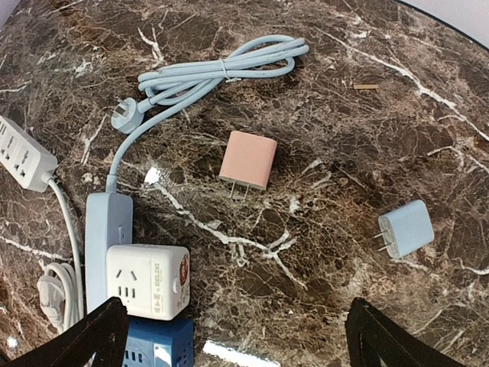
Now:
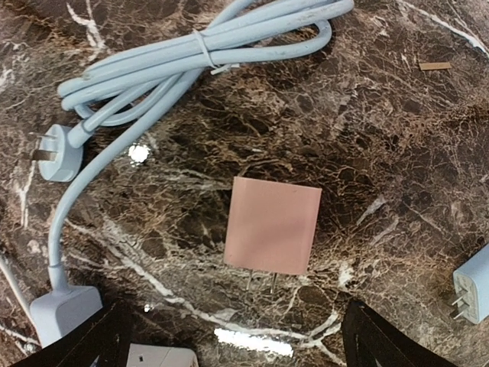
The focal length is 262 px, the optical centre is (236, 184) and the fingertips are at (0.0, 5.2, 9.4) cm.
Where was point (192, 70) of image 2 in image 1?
[217, 78]
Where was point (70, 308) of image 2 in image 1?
[117, 199]
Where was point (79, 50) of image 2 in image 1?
[145, 59]
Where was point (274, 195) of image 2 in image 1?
[251, 140]
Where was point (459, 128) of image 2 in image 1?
[381, 124]
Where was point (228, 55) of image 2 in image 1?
[236, 72]
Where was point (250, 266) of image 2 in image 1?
[232, 177]
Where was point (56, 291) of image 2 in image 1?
[109, 190]
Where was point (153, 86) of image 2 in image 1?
[193, 84]
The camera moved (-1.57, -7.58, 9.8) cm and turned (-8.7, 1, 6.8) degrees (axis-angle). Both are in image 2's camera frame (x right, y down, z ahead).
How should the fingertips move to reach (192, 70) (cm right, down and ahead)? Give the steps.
Match in image 1: (217, 78)
Lens distortion: too large to triangulate
Depth ≈ 12.7 cm
Right of the camera ≈ -2.3 cm
Down from the camera ≈ -5.9 cm
From the fingertips = (right, down, depth) - fingertips = (-2.3, -5.9, 12.7) - (0.0, 5.2, 9.4) = (-2.3, -11.1, 3.3) cm
Would closing now pinch that exact spot? no
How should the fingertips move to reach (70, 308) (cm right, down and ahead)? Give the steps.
Match in image 1: (117, 199)
Lens distortion: too large to triangulate
Depth ≈ 11.4 cm
Right of the camera ≈ -9.2 cm
Down from the camera ≈ 6.9 cm
From the fingertips = (right, down, depth) - fingertips = (-9.2, 6.9, 11.4) - (0.0, 5.2, 9.4) = (-9.2, 1.7, 2.0) cm
Would closing now pinch that exact spot? no
